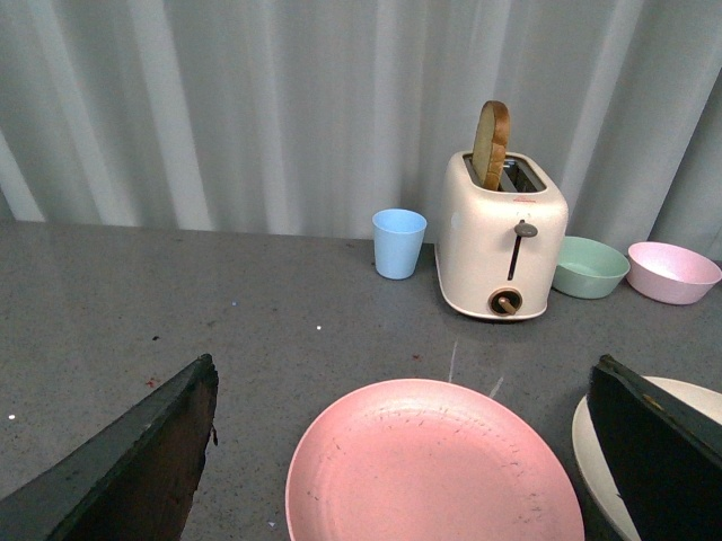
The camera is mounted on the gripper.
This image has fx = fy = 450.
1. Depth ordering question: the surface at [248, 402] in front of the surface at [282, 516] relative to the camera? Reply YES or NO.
NO
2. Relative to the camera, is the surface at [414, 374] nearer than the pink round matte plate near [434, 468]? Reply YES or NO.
NO
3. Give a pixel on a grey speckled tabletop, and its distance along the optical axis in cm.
[170, 303], 59.6 centimeters
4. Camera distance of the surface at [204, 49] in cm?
64.4 centimeters
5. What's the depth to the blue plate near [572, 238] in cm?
no blue plate in view
